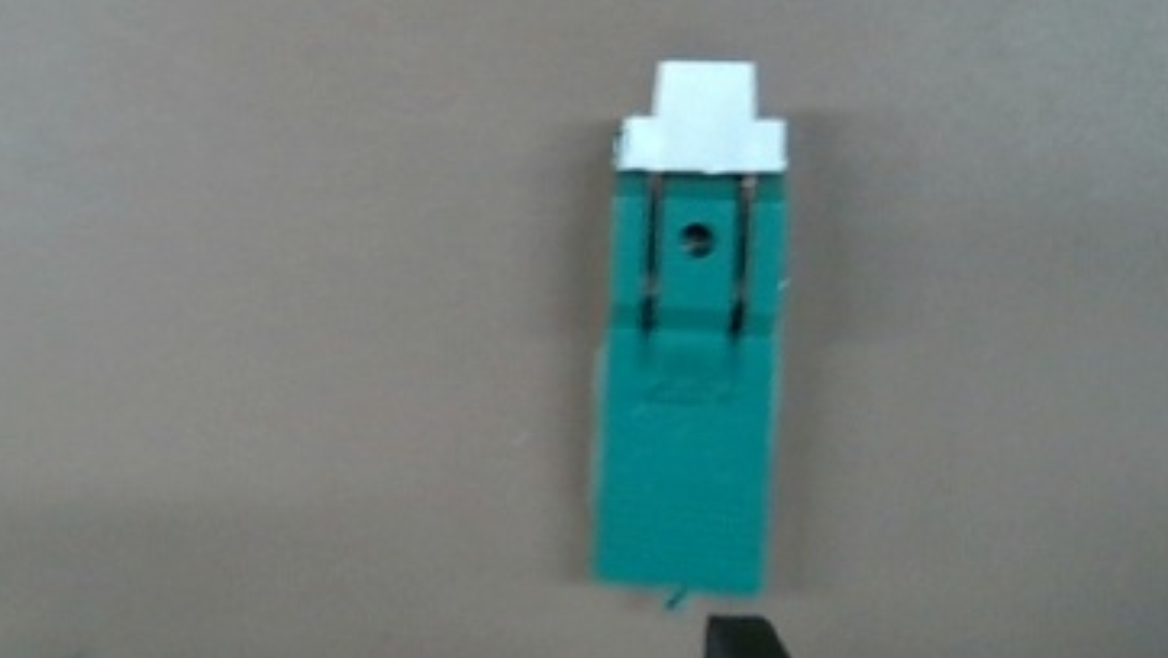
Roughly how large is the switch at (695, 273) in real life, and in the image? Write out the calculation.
True size: about 13.5 cm
Edges: (671, 594), (712, 64)
Size in the image = sqrt((712 - 671)^2 + (594 - 64)^2) = 532 px
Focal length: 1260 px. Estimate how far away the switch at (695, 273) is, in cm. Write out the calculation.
Distance from the camera = focal length * true size / size in the image = 1260 * 13.5 / 532 = 32.0 cm
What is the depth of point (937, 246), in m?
0.340
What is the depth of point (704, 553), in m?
0.318
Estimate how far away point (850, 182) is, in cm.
34.4
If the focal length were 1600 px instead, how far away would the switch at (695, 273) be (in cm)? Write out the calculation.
Distance from the camera = focal length * true size / size in the image = 1600 * 13.5 / 532 = 40.6 cm
